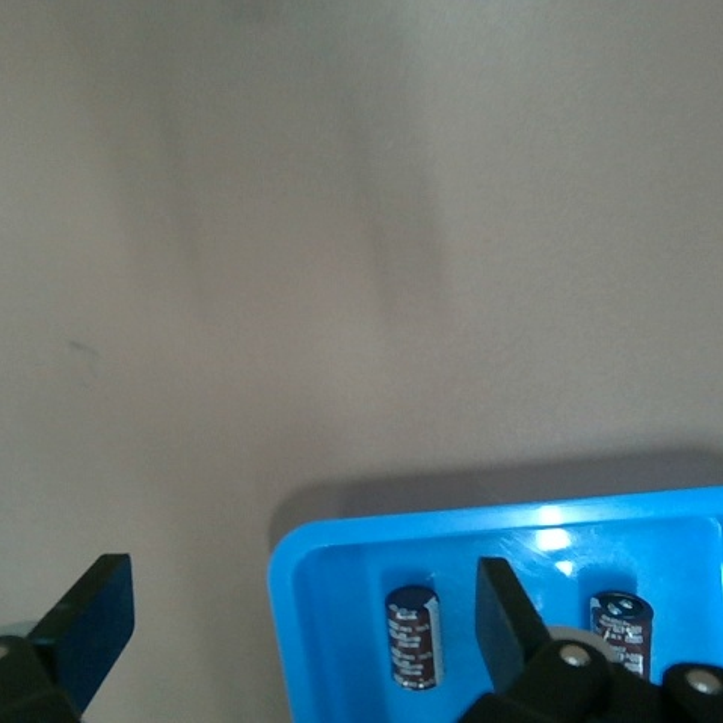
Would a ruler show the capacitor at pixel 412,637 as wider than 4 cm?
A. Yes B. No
B

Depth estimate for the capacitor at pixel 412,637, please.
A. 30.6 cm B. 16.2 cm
A

